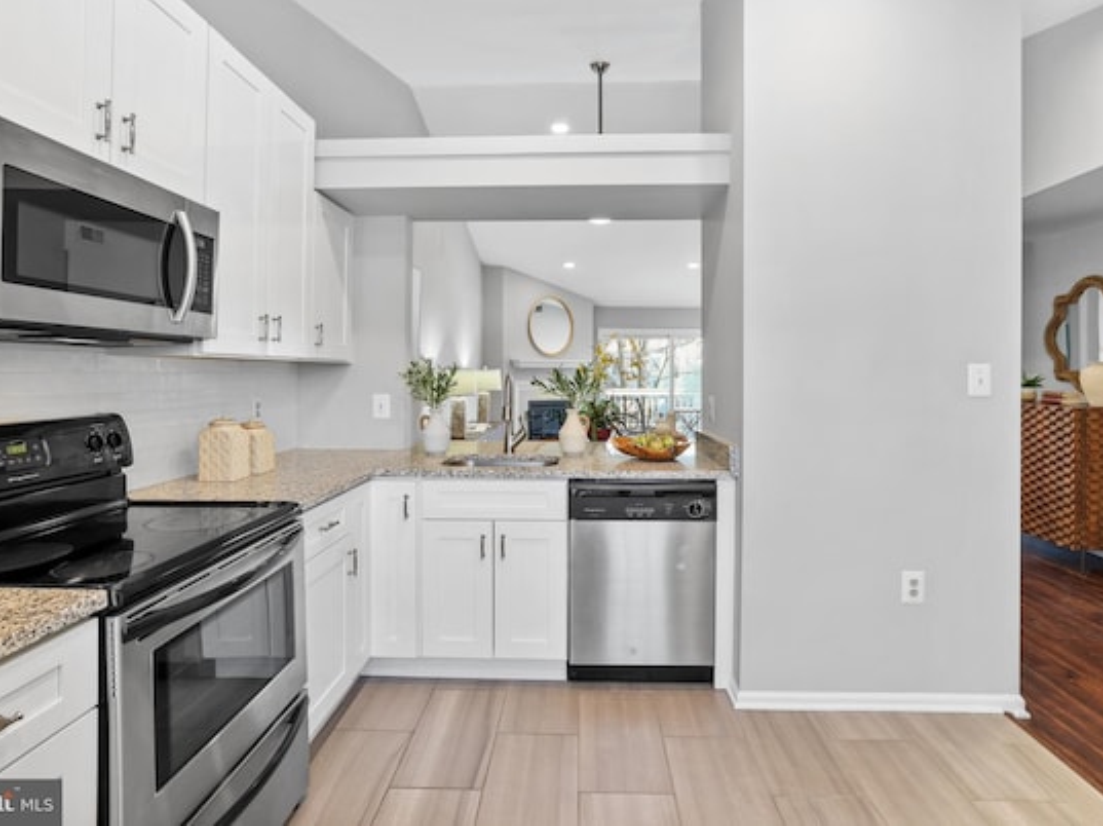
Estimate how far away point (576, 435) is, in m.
3.303
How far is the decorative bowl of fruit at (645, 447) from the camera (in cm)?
311.5
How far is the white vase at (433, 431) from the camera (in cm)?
330.1
